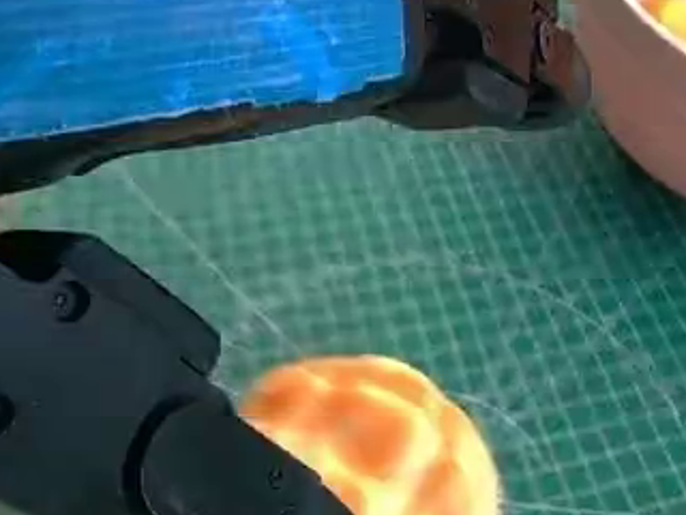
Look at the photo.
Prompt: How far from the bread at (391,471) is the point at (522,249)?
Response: 140 millimeters

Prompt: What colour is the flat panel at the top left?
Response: The panel is bright blue.

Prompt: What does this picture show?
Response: A close view from a gripper shows a round, bread-like item on a gridded mat, with black gripper parts at the edges and part of a bowl in the top right corner.

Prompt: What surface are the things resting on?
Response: A green cutting mat with grid lines

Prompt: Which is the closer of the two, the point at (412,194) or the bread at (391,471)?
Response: the bread at (391,471)

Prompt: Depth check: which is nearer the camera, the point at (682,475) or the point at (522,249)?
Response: the point at (682,475)

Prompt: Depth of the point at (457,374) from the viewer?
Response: 286 millimeters

